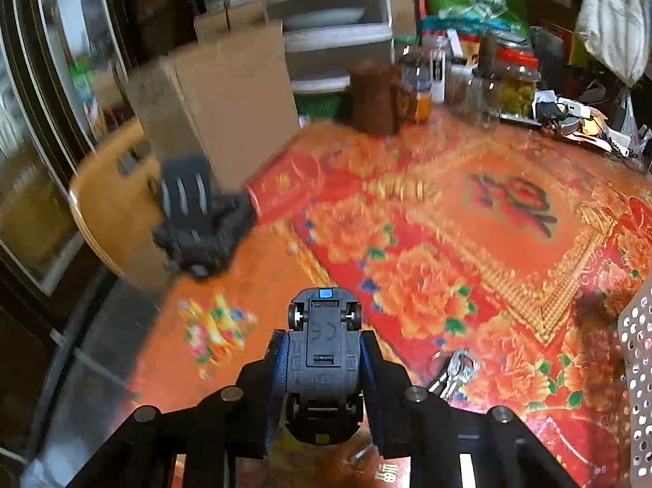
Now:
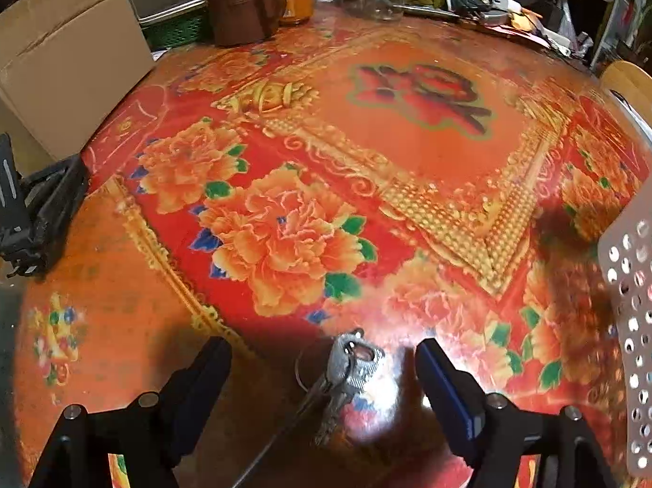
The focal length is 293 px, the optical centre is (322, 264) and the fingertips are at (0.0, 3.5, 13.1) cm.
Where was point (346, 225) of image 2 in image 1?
[460, 291]
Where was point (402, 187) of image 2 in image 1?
[494, 271]
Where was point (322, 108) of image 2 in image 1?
[445, 206]
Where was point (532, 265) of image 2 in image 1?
[569, 328]
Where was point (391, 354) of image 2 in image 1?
[480, 369]
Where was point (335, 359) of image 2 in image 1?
[453, 362]
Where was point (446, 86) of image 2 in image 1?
[528, 197]
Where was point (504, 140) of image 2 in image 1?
[563, 242]
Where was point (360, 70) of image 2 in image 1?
[470, 178]
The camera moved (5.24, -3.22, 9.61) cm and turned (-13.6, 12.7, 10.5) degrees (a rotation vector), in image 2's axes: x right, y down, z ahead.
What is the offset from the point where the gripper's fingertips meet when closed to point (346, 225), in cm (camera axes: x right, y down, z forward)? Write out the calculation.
Same point in image 1: (460, 291)
Lens distortion: too large to triangulate
Depth ≈ 16.9 cm
Right of the camera = (x - centre x) · depth / focal length = (346 - 322) · 16.9 / 293 = 1.4 cm
Down from the camera = (y - centre y) · depth / focal length = (225 - 264) · 16.9 / 293 = -2.2 cm
Offset = (right, down, depth) - fingertips = (1.4, -2.2, 16.9) - (0.0, 3.5, 13.1) = (1.4, -5.7, 3.8) cm
Between the fingers? no
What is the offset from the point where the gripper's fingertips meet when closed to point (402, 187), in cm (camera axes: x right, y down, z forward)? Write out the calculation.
Same point in image 1: (494, 271)
Lens distortion: too large to triangulate
Depth ≈ 17.9 cm
Right of the camera ≈ 5.1 cm
Down from the camera ≈ -5.0 cm
Offset = (right, down, depth) - fingertips = (5.1, -5.0, 17.9) - (0.0, 3.5, 13.1) = (5.1, -8.5, 4.8) cm
Between the fingers? no
